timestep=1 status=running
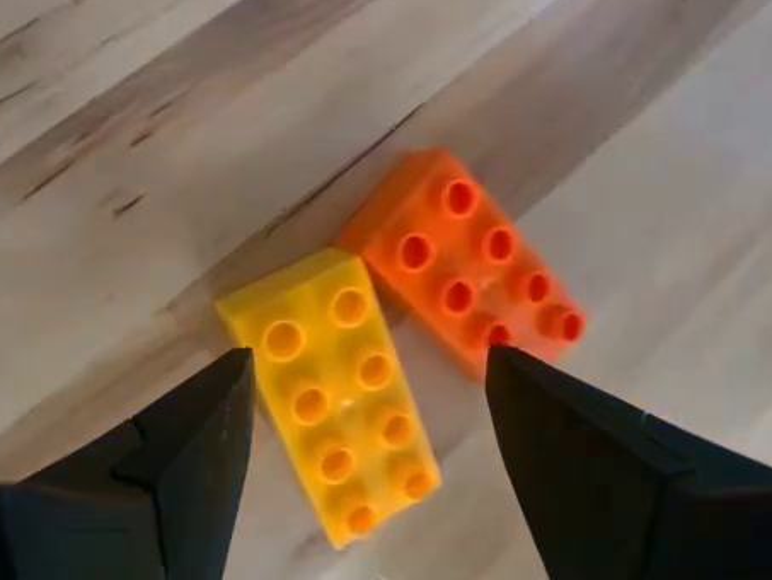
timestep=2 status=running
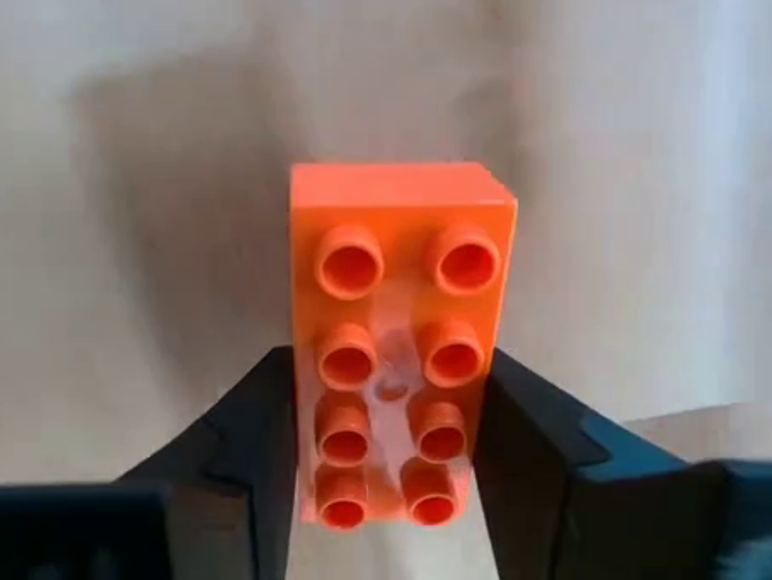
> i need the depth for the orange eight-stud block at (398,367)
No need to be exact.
~0.09m
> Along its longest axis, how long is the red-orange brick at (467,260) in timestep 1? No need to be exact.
~0.07m
